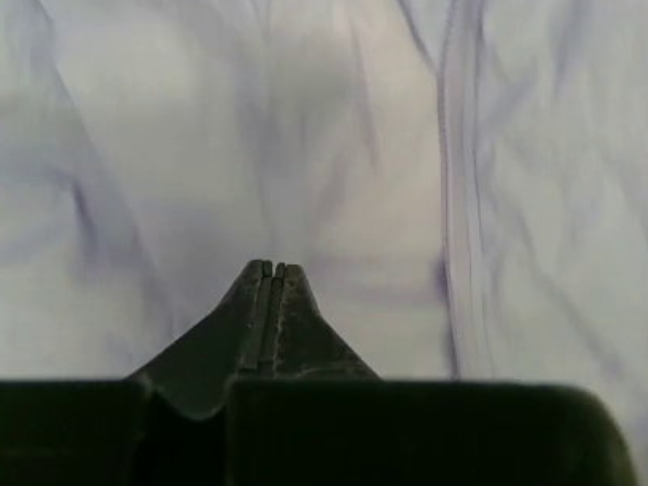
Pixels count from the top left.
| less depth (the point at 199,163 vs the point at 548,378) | The point at 199,163 |
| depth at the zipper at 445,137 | 28 cm |
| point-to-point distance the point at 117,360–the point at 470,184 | 18 cm |
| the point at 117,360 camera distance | 28 cm |
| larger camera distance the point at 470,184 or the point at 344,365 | The point at 470,184 |
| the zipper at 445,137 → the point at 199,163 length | 11 cm |
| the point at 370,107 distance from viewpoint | 27 cm |
